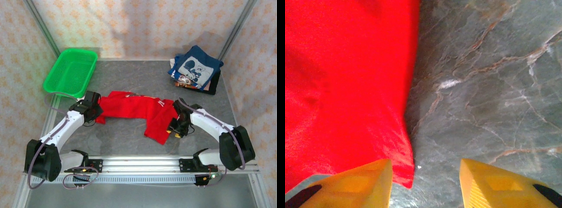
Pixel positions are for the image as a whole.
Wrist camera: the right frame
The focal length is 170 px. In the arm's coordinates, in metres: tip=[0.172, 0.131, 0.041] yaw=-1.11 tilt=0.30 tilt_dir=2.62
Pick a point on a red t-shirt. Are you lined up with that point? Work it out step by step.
Red t-shirt: at (345, 86)
Spot straight below the gripper: (435, 131)
Gap right in the image ≈ -0.058 m
Gap up in the image ≈ 0.030 m
Image right, in the arm's axes = (cos(yaw), sin(yaw)) = (cos(-1.11), sin(-1.11)) = (0.445, -0.896)
Image up, in the arm's axes = (-sin(yaw), cos(yaw)) = (0.896, 0.445)
Move = gap right · image right + gap up · image up = -0.058 · (0.445, -0.896) + 0.030 · (0.896, 0.445) = (0.001, 0.065) m
New position = tip + move = (0.172, 0.131) + (0.001, 0.065) = (0.173, 0.196) m
Distance to move = √(0.001² + 0.065²) = 0.065 m
Lined up (within 0.02 m)? 0.065 ≥ 0.02, so no
